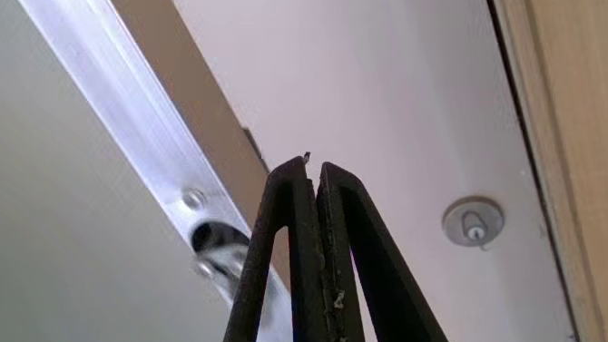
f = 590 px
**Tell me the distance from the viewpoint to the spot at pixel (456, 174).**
0.512 m or so.

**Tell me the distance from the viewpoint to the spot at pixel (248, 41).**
0.464 m or so.

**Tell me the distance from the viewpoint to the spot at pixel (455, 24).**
0.440 m or so.

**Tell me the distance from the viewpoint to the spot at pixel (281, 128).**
0.505 m or so.

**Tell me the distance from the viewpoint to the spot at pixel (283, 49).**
0.465 m or so.

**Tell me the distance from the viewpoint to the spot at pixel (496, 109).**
0.476 m or so.

